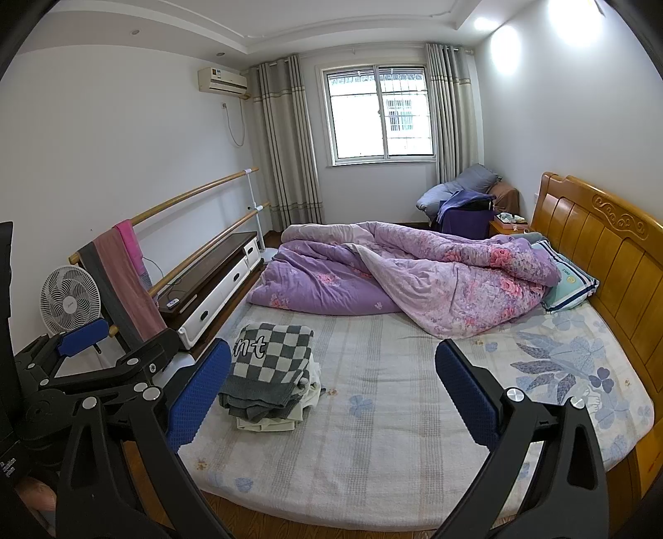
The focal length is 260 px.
[request] If I'm looking through this camera, how far away is the spot at (312, 149) in meters?
[reply] about 3.23 m
[request] Checking: how far is the spot at (192, 353) from my camera right now in meters?
[reply] about 1.72 m
[request] Is the spot at (368, 411) less than 0.5 m out from the lens?
[reply] no
